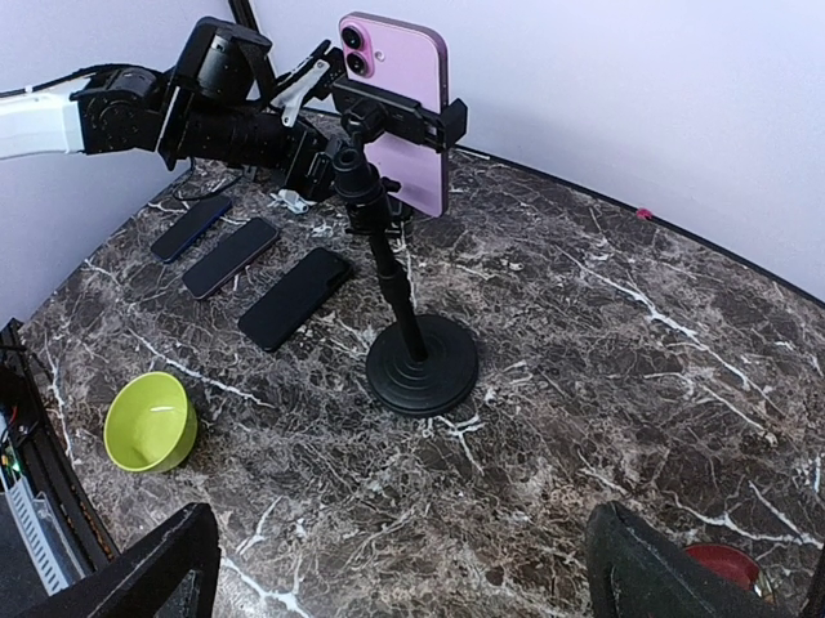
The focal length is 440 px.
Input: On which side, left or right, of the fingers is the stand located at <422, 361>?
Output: Right.
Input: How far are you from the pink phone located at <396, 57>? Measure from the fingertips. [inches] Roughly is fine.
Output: Approximately 9 in.
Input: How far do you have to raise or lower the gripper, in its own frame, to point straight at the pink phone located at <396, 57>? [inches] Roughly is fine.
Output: 5 in up.
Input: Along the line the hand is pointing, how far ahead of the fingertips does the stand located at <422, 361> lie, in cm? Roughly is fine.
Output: Approximately 30 cm.
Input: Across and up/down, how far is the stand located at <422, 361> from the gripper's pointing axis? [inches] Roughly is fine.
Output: 1 in right, 5 in down.
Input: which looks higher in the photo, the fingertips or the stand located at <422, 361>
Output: The stand located at <422, 361>.
